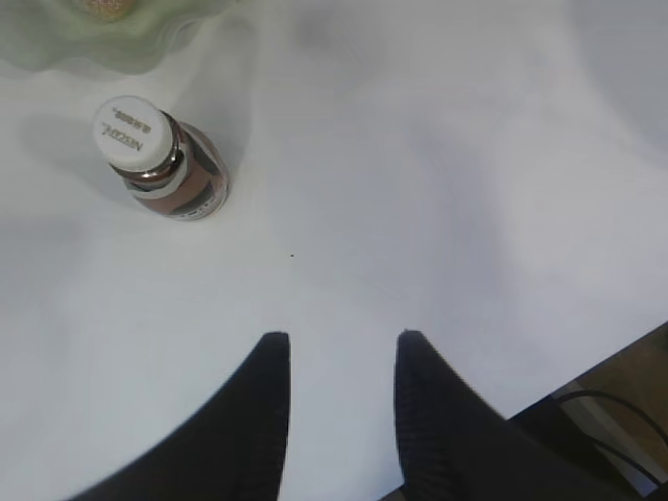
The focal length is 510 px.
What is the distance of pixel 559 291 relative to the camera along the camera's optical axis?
41.7 cm

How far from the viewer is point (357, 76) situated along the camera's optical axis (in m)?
0.408

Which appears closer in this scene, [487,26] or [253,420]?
[253,420]

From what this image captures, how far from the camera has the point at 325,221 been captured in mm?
399

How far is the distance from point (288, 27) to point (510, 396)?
33.9cm

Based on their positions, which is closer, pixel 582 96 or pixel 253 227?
pixel 253 227

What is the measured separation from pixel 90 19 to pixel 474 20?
0.297m

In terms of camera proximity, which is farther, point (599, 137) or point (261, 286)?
point (599, 137)

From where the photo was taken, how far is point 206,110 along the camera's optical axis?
1.295 ft

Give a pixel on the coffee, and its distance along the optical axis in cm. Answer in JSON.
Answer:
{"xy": [162, 161], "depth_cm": 24.2}

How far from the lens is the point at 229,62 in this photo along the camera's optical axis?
39.9 centimetres

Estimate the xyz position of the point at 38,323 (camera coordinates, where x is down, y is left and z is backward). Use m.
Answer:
(0.065, 0.214, -0.373)

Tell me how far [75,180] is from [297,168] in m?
0.164

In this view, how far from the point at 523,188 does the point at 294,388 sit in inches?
9.50

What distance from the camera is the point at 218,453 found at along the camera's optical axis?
0.236 feet

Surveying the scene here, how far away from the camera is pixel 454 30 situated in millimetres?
419

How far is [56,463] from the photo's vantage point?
37.0cm

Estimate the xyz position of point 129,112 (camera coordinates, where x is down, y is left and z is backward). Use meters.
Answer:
(-0.053, 0.090, -0.227)
